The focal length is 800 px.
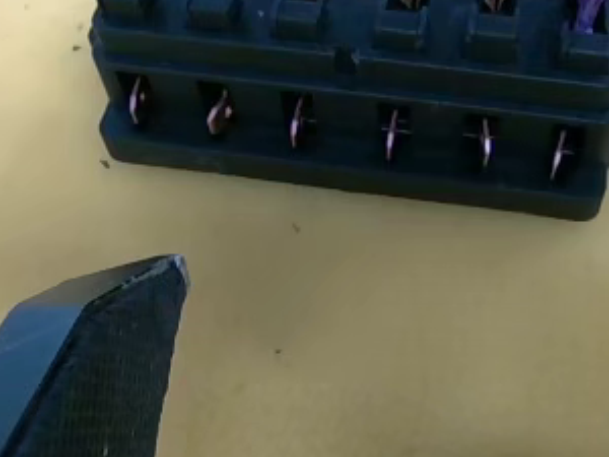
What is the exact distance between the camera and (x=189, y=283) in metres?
0.139

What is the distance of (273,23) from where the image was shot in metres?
0.132

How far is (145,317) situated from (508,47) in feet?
0.228

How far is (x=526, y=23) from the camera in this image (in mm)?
129

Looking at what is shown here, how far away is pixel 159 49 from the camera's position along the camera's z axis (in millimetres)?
137

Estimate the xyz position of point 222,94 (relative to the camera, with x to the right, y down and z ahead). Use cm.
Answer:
(-1.4, -2.3, 14.3)

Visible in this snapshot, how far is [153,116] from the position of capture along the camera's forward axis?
149mm

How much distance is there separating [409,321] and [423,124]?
33 mm

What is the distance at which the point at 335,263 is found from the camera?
0.447 feet

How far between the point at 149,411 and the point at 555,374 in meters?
0.061

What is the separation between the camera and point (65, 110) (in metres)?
0.161

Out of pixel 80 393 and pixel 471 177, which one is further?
pixel 471 177

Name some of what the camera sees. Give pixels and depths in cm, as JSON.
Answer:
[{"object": "black fuse box", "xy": [360, 57], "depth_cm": 12.9}]

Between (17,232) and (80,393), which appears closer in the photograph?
(80,393)

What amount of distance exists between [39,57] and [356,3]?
0.071 m

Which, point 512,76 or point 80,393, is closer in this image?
point 80,393

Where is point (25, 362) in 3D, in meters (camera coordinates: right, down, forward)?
(-0.024, 0.012, 0.071)

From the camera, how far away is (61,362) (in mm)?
71
